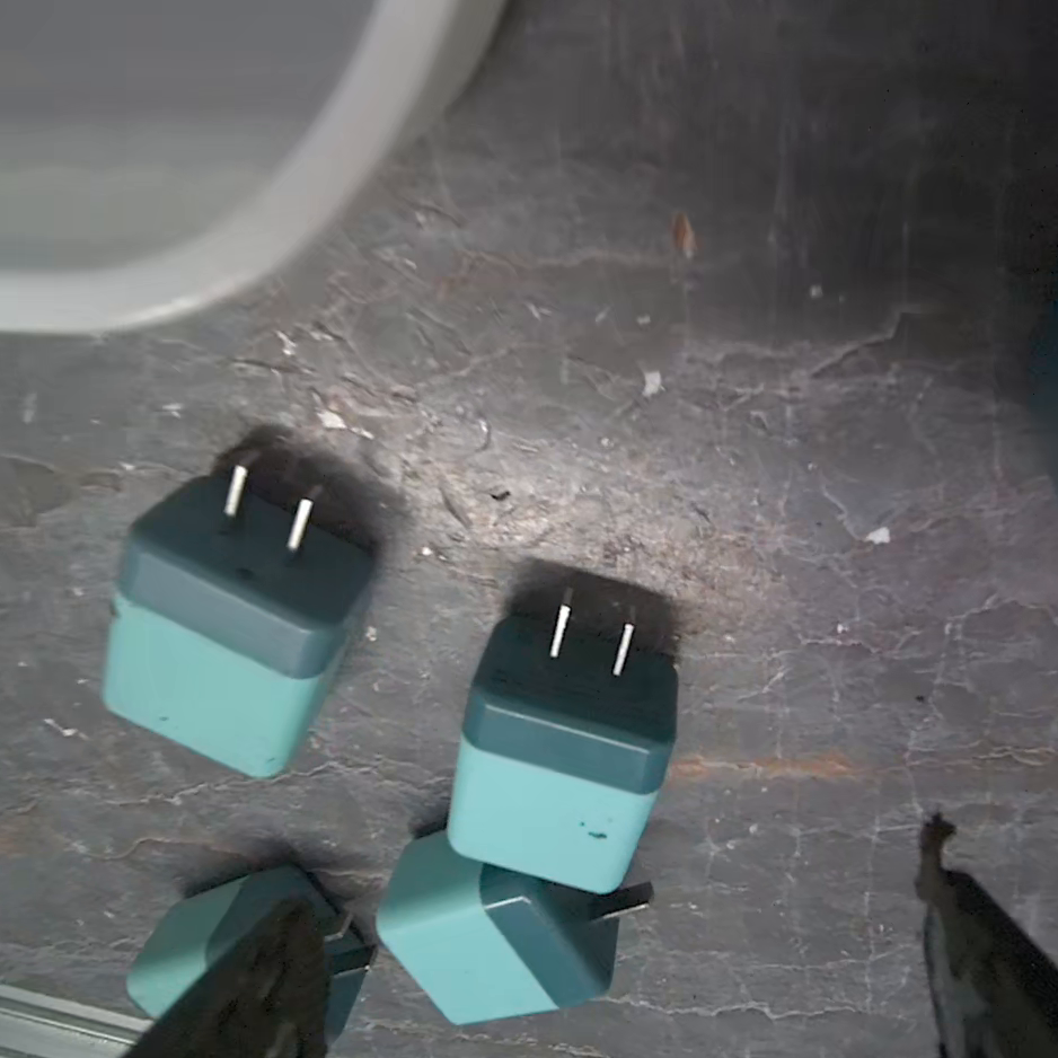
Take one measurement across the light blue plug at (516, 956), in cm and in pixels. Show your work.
True size ≈ 5.5 cm
Endpoints: (382, 901), (604, 992)
Size in pixels = sqrt((604 - 382)^2 + (992 - 901)^2) = 240 px
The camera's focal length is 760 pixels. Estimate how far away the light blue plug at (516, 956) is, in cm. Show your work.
Distance = focal length * true size / size in pixels = 760 * 5.5 / 240 = 17.4 cm
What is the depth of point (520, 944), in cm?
17.1
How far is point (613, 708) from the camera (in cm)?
14.9
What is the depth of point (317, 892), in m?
0.210
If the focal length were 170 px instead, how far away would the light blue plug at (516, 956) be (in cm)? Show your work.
Distance = focal length * true size / size in pixels = 170 * 5.5 / 240 = 3.9 cm
